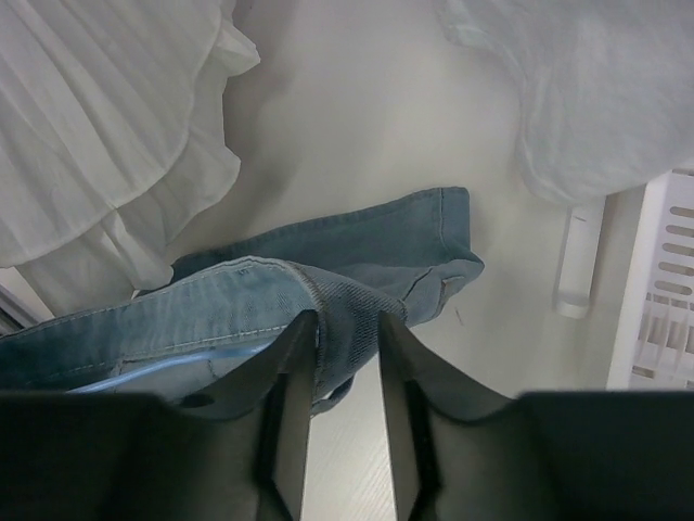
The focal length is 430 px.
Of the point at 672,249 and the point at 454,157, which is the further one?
the point at 454,157

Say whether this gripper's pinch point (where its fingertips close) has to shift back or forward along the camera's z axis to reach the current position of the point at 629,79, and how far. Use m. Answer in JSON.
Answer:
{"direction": "forward", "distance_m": 0.065}

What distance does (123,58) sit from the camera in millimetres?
320

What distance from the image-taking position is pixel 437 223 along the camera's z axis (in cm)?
46.2

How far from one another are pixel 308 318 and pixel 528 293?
1.190 ft

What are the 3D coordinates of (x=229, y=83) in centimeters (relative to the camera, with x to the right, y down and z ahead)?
(-16.6, -24.8, 57.6)

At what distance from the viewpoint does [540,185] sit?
0.311m

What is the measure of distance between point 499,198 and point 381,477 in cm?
32.2

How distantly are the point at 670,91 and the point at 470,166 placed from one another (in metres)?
0.280

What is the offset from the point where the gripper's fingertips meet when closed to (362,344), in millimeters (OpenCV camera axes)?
(6, 11, 12)

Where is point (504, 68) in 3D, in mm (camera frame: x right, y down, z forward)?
(179, -229, 492)

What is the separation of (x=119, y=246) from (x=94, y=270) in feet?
0.078

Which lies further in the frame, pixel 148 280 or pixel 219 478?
pixel 148 280

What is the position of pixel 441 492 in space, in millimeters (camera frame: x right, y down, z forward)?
(13, 33, 61)

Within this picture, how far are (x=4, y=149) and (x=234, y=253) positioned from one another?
0.947ft

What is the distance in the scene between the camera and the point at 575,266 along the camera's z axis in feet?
1.370

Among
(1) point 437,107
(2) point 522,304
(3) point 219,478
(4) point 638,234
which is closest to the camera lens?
(3) point 219,478

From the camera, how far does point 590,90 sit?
234 mm

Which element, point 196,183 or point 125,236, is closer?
point 125,236

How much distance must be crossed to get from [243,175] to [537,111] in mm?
372

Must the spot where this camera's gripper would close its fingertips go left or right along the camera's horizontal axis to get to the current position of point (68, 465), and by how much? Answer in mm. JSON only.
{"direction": "left", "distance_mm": 19}

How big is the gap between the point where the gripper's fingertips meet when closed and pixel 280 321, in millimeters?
38

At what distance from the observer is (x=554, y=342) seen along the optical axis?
42.4 centimetres

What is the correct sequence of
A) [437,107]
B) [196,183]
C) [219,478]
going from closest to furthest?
[219,478], [196,183], [437,107]

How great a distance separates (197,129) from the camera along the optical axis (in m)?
0.376

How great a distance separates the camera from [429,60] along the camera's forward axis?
0.516 meters

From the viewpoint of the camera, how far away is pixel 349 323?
158 millimetres
